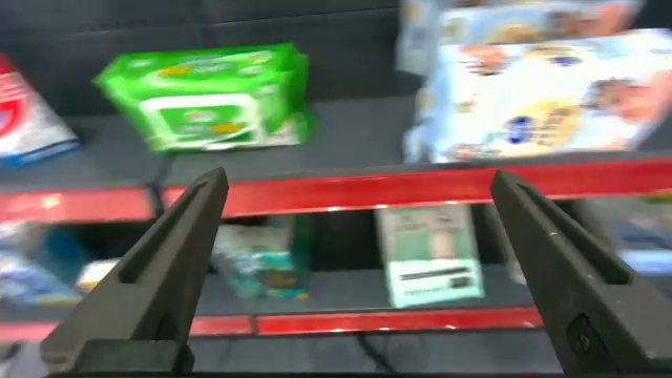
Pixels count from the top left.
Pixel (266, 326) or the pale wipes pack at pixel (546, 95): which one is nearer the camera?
the pale wipes pack at pixel (546, 95)
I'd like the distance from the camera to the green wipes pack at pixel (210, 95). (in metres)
0.339 m
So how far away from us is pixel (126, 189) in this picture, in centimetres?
38.2 cm
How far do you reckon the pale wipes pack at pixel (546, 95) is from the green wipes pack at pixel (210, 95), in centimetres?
31.3 cm
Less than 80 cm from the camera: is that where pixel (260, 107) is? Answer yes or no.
yes
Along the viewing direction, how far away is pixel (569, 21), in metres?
0.386 m
